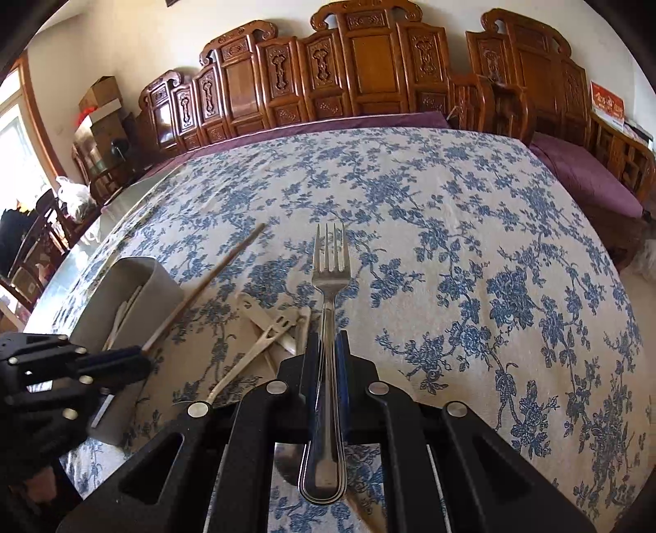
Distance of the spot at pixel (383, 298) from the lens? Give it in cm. 20.6
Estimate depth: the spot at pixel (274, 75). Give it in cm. 95.6
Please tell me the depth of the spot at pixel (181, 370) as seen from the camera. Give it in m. 0.193
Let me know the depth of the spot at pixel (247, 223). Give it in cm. 31.9
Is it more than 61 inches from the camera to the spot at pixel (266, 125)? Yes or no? no
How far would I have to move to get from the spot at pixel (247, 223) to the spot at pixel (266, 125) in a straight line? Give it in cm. 112.1
